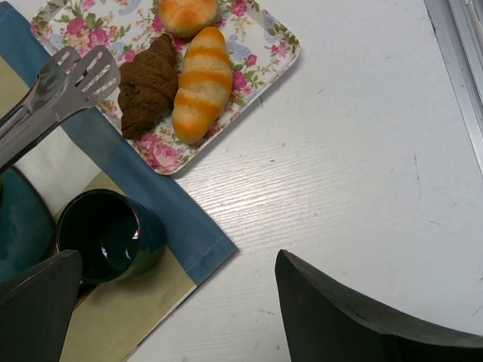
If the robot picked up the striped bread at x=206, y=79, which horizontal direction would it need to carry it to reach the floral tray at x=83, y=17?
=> Left
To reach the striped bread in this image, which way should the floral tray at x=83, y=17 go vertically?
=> Down
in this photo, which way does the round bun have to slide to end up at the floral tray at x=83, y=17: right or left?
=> Left
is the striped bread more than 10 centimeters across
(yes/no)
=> No
